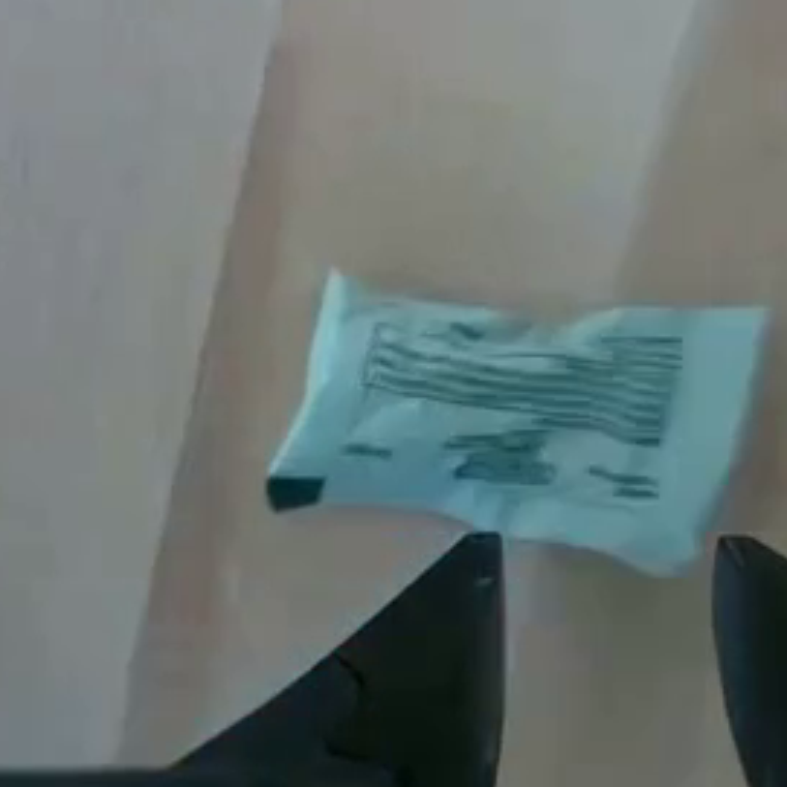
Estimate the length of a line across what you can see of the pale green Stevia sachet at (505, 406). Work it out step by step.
Real span: about 5.4 cm
Endpoints: (309, 374), (735, 445)
Apparent span = sqrt((735 - 309)^2 + (445 - 374)^2) = 432 px
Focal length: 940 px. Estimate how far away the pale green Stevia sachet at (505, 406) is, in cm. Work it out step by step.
Distance = focal length * real span / apparent span = 940 * 5.4 / 432 = 11.8 cm
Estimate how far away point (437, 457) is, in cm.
11.2
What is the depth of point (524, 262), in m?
0.11
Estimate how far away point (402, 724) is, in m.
0.06
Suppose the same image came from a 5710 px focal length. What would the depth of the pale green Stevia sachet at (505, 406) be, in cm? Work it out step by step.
Distance = focal length * real span / apparent span = 5710 * 5.4 / 432 = 71.4 cm
